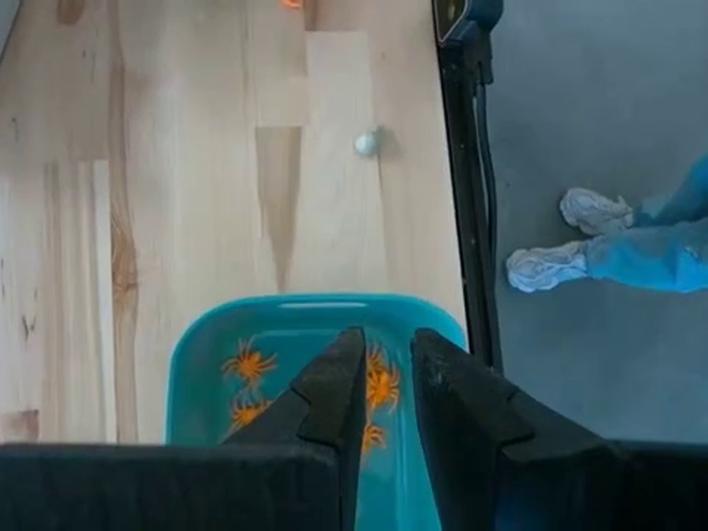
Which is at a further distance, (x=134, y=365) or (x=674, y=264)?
(x=674, y=264)

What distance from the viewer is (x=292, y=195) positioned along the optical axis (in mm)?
320

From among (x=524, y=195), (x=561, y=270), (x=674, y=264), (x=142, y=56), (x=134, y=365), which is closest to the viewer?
(x=134, y=365)

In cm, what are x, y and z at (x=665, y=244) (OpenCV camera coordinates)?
(58.3, -4.0, 89.2)

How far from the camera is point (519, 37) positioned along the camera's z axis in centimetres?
130.1

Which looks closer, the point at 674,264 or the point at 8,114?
the point at 8,114

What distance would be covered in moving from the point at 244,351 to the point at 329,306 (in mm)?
77

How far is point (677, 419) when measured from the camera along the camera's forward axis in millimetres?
1209

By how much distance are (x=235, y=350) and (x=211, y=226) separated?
0.08 m

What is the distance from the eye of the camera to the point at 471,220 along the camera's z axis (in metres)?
0.34

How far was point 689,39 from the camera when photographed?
1.38m

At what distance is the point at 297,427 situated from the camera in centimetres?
6.2

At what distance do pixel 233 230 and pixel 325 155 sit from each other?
80 millimetres

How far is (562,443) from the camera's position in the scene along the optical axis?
0.06m

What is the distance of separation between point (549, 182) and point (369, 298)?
1159 mm

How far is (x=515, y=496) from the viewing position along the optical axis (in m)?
0.06

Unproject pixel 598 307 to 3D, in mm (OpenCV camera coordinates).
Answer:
(621, 107, 1215)
